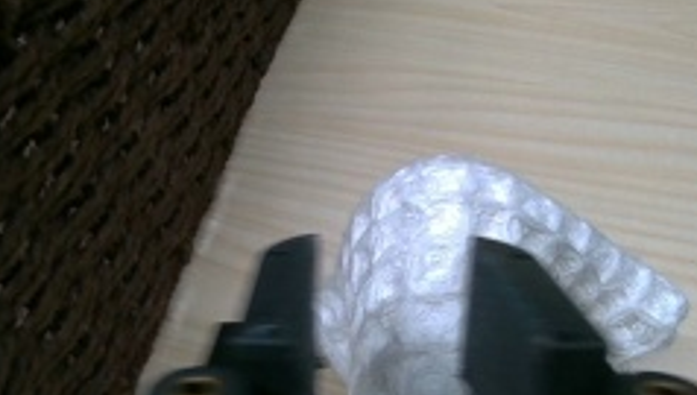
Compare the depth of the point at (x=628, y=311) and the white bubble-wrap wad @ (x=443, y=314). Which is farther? The point at (x=628, y=311)
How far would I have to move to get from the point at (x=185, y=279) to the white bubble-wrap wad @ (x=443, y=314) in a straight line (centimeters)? 13.2 cm
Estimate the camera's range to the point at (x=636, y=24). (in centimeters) 29.4 cm
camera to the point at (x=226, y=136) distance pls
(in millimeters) 255 mm
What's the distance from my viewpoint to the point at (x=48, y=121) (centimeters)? 15.4 cm
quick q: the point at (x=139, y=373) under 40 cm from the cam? Yes
